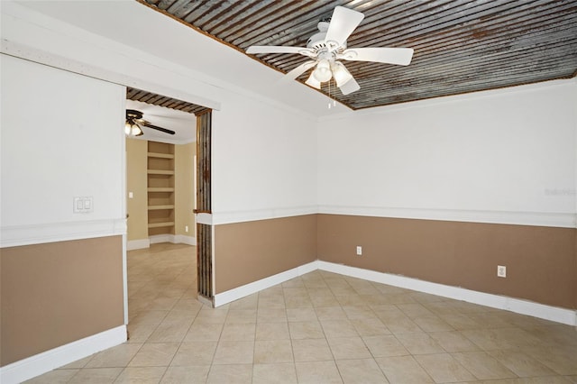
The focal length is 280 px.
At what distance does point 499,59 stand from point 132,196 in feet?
20.6

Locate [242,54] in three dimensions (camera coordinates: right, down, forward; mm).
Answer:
(-398, -1203, 2471)

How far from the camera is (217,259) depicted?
3131 mm

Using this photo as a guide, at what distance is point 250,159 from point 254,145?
20cm

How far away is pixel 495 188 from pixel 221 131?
10.4 ft

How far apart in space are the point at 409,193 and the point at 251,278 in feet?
7.70

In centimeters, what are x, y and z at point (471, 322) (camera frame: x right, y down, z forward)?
(182, 129, 280)

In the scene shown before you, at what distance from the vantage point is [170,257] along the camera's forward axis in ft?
17.5

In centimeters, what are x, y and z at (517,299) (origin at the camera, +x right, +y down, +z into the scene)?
(247, 116, 304)

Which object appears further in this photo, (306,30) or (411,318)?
(411,318)

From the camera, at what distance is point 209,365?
2.10 m

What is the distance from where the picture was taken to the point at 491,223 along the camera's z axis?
3.21m

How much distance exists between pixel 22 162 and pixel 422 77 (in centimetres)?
346

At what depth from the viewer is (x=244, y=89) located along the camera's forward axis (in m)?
3.36

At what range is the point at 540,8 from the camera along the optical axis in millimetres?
1793

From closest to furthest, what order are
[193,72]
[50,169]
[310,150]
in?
1. [50,169]
2. [193,72]
3. [310,150]

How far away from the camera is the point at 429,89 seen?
3.28 m

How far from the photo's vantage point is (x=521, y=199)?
306 cm

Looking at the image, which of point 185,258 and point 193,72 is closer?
point 193,72

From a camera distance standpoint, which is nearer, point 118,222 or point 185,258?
point 118,222

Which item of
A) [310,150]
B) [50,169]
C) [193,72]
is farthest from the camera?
[310,150]

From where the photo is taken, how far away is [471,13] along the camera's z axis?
1.87 m

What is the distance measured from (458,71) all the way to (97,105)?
325cm
